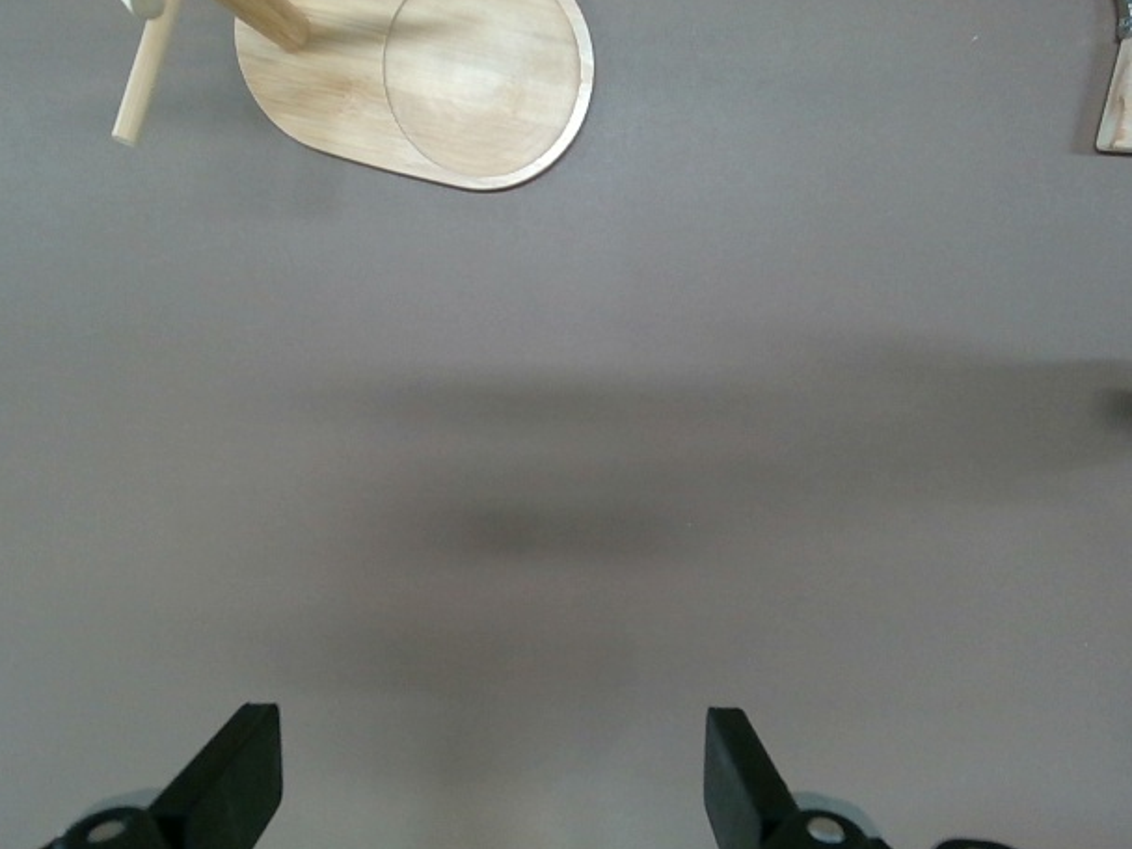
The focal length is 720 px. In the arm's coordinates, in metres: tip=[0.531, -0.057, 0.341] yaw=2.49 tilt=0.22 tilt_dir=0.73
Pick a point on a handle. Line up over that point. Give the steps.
Handle: at (153, 45)
Going straight down, the gripper lands at: (547, 385)
Gap right in the picture ≈ -0.161 m
Gap up in the picture ≈ 0.184 m
Picture right, in the arm's axes = (cos(yaw), sin(yaw)) = (cos(2.49), sin(2.49)) = (-0.795, 0.606)
Picture up, in the arm's axes = (-sin(yaw), cos(yaw)) = (-0.606, -0.795)
Move = gap right * picture right + gap up * picture up = -0.161 * (-0.795, 0.606) + 0.184 * (-0.606, -0.795) = (0.016, -0.244) m
New position = tip + move = (0.531, -0.057) + (0.016, -0.244) = (0.547, -0.301) m
Length of the move = sqrt(0.016^2 + (-0.244)^2) = 0.245 m
Lined up to begin with (within 0.02 m)? 0.245 >= 0.02, so no
